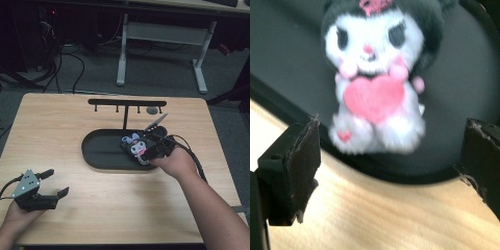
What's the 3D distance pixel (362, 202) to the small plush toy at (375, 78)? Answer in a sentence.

From pixel (362, 202) to the small plush toy at (375, 78) it is 94 mm.

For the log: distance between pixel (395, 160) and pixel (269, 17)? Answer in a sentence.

The straight-line distance between pixel (395, 160) and pixel (269, 17) is 144 mm.

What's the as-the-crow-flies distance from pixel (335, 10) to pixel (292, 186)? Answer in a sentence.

Measured point to point, pixel (335, 10) and pixel (292, 186) are 101 mm apart.

